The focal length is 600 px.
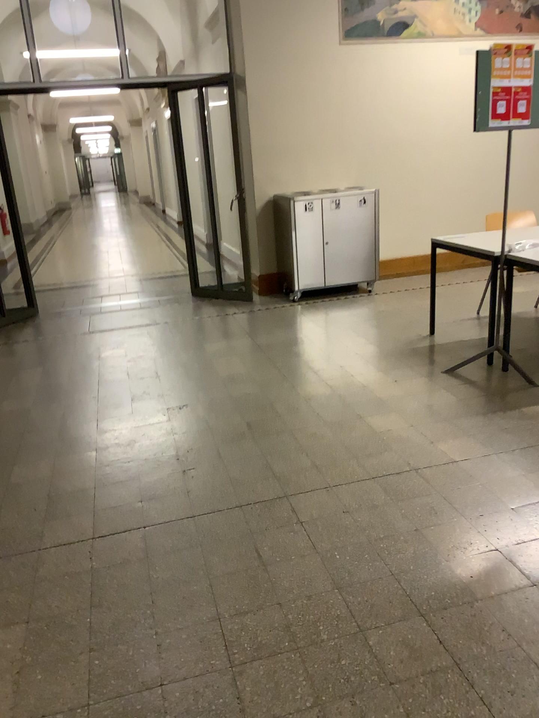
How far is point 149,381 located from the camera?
3.97 metres

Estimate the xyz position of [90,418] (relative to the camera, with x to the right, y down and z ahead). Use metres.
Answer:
(-1.04, 0.39, 3.48)

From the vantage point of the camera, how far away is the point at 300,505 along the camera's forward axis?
2.47 metres

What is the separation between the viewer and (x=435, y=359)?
3977 millimetres

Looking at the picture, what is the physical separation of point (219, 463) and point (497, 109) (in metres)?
2.43

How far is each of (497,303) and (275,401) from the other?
4.77 feet

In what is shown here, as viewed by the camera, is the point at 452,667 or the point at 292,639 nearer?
the point at 452,667

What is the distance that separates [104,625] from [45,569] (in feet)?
1.37

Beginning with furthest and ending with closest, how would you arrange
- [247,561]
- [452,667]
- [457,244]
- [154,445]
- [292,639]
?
1. [457,244]
2. [154,445]
3. [247,561]
4. [292,639]
5. [452,667]

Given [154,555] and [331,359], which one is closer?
[154,555]

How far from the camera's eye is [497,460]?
2678 mm

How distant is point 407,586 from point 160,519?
1028 mm

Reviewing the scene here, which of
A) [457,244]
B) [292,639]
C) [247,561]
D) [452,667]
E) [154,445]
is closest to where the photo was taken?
[452,667]

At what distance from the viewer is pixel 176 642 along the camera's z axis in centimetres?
181

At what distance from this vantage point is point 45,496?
8.81ft

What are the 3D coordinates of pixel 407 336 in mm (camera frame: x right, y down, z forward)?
(1040, -109, 4484)

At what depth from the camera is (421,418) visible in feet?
10.3

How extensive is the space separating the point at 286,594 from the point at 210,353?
2639 mm

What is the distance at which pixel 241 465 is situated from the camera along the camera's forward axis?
283 centimetres

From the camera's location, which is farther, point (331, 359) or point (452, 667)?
point (331, 359)

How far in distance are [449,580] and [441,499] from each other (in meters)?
0.49

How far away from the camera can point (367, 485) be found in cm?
257

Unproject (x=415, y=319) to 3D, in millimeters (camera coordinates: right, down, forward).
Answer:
(1210, -258, 4918)
